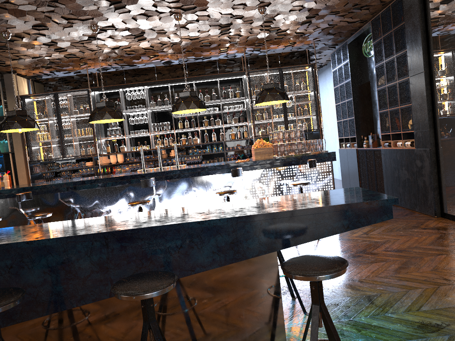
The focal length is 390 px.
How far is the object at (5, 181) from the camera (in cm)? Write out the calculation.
Edges: (4, 174), (5, 187)
Real span ≈ 22.2 cm
Span in pixels = √((5 - 4)² + (187 - 174)²) = 13 px
Depth = focal length × real span / span in pixels = 390 × 22.2 / 13 = 666.0 cm
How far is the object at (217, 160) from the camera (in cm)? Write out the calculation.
Edges: (209, 160), (224, 160)
Real span ≈ 34.9 cm
Span in pixels = 224 - 209 = 15 px
Depth = focal length × real span / span in pixels = 390 × 34.9 / 15 = 907.4 cm
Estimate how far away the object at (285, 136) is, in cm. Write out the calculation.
Edges: (284, 130), (286, 142)
Real span ≈ 20.3 cm
Span in pixels = √((286 - 284)² + (142 - 130)²) = 12 px
Depth = focal length × real span / span in pixels = 390 × 20.3 / 12 = 659.8 cm
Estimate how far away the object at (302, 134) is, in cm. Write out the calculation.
Edges: (301, 128), (302, 141)
Real span ≈ 20.9 cm
Span in pixels = √((302 - 301)² + (141 - 128)²) = 13 px
Depth = focal length × real span / span in pixels = 390 × 20.9 / 13 = 627.0 cm
